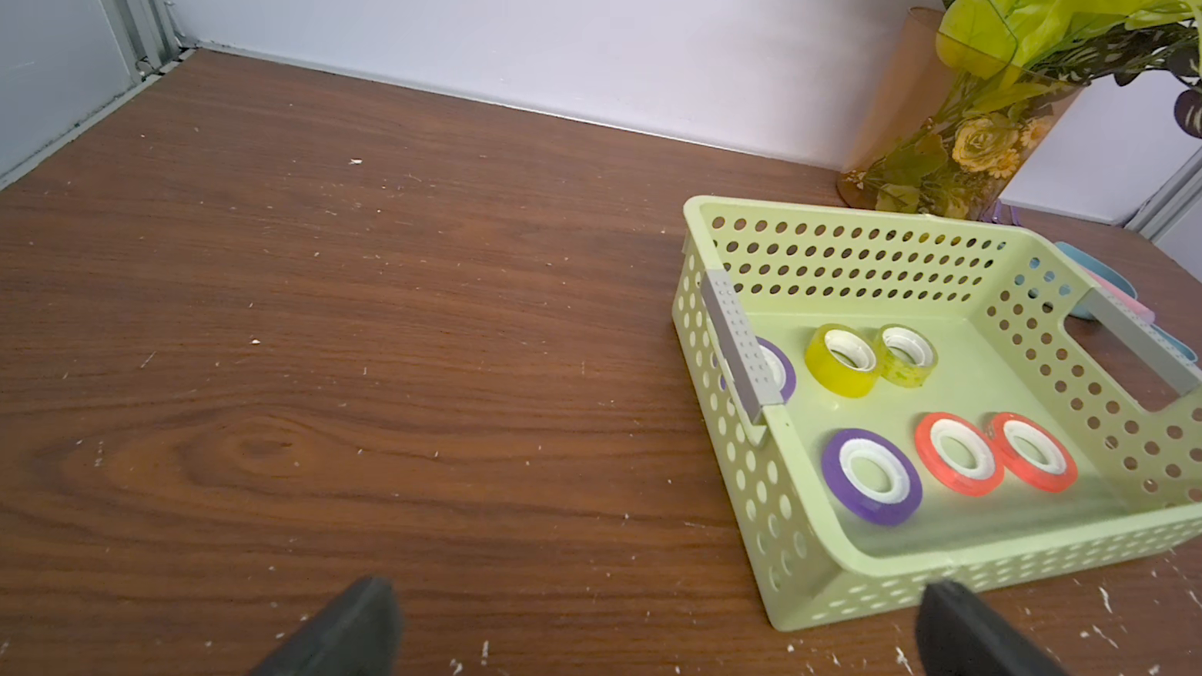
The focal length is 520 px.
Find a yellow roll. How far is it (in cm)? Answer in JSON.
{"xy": [841, 361], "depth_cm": 33.4}
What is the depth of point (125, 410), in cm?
22.7
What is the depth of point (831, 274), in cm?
38.3
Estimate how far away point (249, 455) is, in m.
0.226
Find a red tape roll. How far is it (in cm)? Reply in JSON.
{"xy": [1052, 476], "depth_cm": 33.0}
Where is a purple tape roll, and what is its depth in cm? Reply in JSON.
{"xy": [887, 509], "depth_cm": 28.2}
